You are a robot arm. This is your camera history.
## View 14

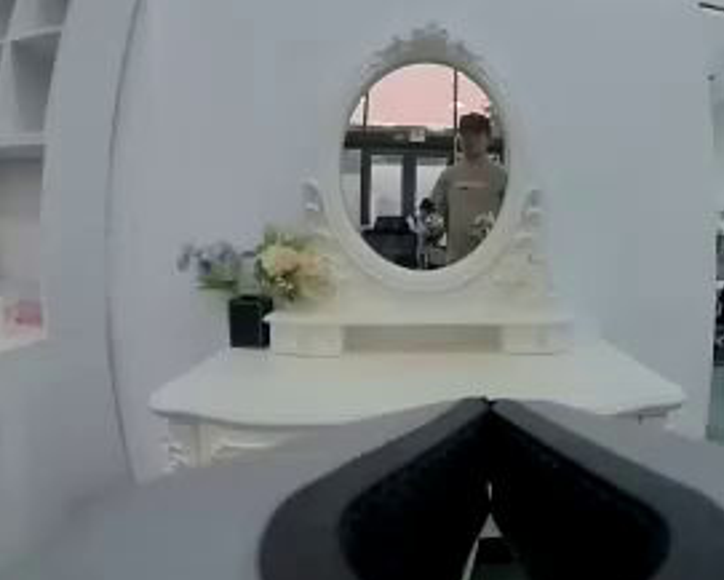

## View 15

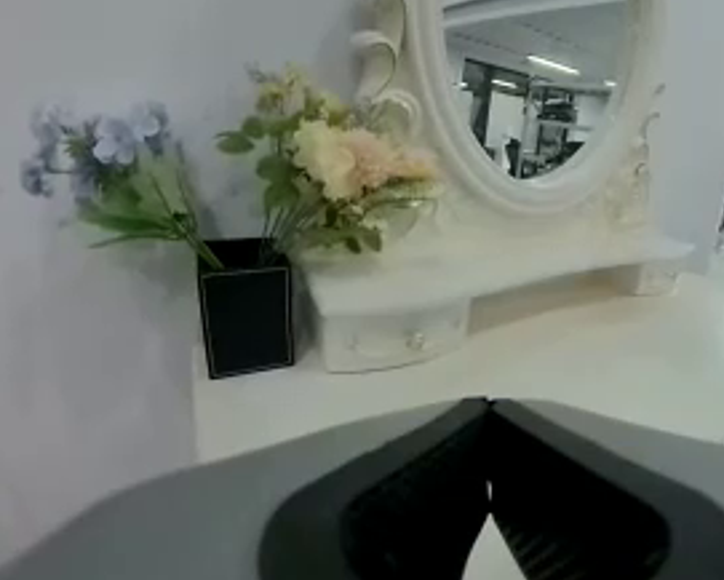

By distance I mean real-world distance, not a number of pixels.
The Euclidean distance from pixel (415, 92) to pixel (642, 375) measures 46.7 cm.
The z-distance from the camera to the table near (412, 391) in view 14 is 80.5 cm.
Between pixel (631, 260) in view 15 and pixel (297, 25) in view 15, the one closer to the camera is pixel (297, 25) in view 15.
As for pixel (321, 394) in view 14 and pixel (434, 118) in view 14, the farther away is pixel (434, 118) in view 14.
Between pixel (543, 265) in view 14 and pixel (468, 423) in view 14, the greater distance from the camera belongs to pixel (543, 265) in view 14.
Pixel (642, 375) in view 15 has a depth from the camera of 43.1 cm.
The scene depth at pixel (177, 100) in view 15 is 42.6 cm.
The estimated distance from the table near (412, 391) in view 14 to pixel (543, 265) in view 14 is 51.2 cm.
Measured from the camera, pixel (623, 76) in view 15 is 59.3 cm away.
